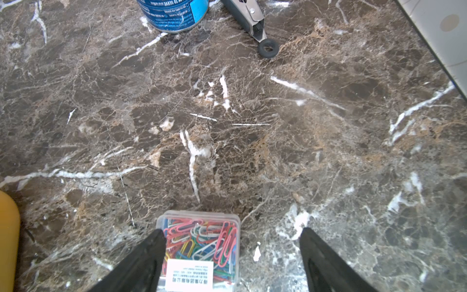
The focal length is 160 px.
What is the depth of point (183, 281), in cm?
12.2
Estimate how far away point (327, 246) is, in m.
0.078
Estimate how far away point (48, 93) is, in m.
0.189
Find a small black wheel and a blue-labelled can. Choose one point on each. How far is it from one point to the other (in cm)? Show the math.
Small black wheel: at (268, 47), depth: about 18.7 cm
Blue-labelled can: at (174, 16), depth: about 18.2 cm
Difference in the image plane: about 11.0 cm
Depth difference = 18.7 - 18.2 = 0.5 cm
Distance = sqrt(difference in the image plane^2 + depth difference^2) = sqrt(11.0^2 + 0.5^2) = 11.0 cm
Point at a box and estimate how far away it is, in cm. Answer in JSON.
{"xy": [202, 234], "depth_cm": 13.2}
